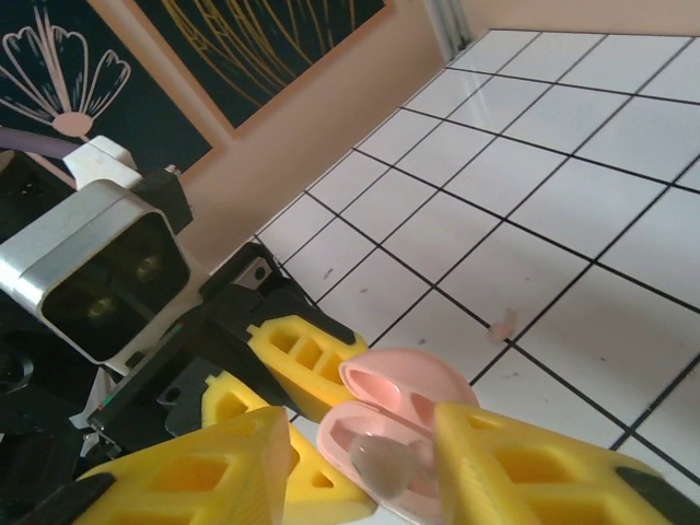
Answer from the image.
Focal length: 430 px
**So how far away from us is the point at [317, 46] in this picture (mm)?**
651 mm

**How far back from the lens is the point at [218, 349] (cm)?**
16.6 cm

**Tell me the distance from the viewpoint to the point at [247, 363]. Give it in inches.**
6.4 in

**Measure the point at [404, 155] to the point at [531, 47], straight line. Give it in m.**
0.242 m

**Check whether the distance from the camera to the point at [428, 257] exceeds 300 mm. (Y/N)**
Y

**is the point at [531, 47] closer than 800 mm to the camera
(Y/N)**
Y

